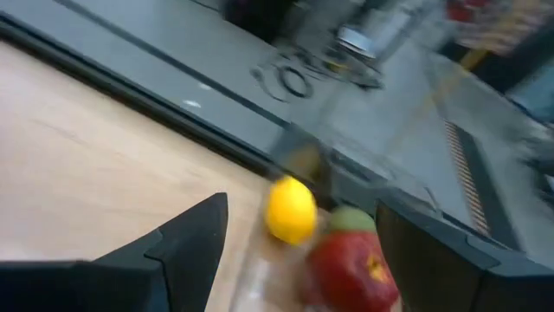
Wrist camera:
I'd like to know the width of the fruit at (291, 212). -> 4.8 cm
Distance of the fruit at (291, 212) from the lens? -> 26.5 cm
